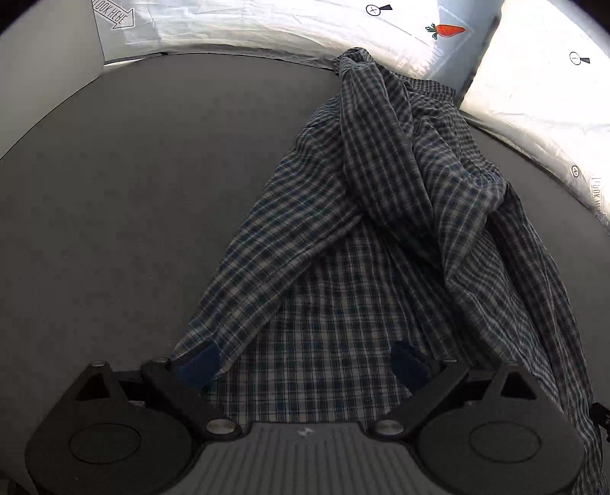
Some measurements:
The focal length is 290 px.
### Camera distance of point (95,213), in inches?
8.4 inches.

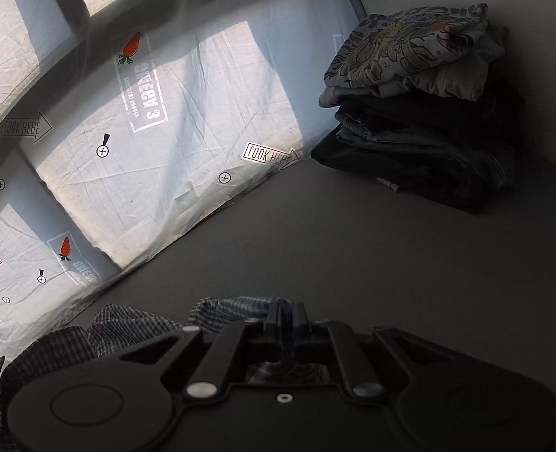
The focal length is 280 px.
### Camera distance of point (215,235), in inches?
23.0 inches.

